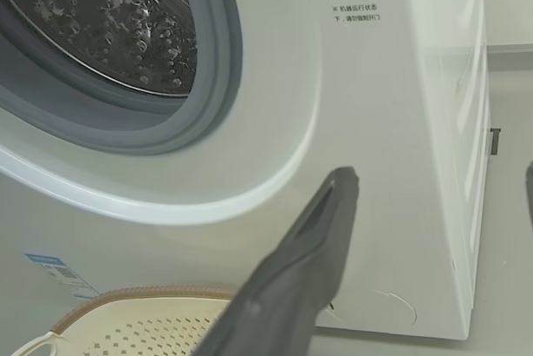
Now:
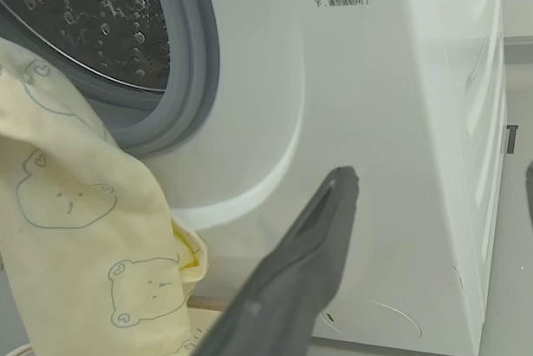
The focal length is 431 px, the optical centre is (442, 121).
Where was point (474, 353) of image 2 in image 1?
[464, 336]
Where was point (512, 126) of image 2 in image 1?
[495, 129]
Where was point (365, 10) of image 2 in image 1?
[376, 25]
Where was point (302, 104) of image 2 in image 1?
[318, 105]
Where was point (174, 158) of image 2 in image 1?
[189, 157]
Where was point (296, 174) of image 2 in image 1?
[308, 168]
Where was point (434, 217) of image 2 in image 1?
[431, 205]
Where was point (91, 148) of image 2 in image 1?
moved
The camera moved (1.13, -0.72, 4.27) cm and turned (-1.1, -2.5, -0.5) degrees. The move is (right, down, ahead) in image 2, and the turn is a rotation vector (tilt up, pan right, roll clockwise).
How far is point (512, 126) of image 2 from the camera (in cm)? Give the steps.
In image 1: (495, 129)
Lens distortion: small
Corrected for the turn = (495, 129) rotated by (1.1, 2.5, 0.5) degrees = (514, 121)
Parallax in y = 121 - 126 = -5 px, too small to triangulate
Depth by eye ≈ 80.0 cm
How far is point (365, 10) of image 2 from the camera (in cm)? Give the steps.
In image 1: (376, 25)
Lens distortion: small
Corrected for the turn = (376, 25) rotated by (1.1, 2.5, 0.5) degrees = (396, 16)
Parallax in x = 396 - 365 = 31 px
Pixels from centre = 396 - 442 = -46 px
Depth = (focal length * move right - pixels from centre * move ahead) / parallax = (431 * 1.13 - (-46) * 4.27) / 31 = (487.03 - (-196.42)) / 31 = 683.45 / 31 = 22.0 cm
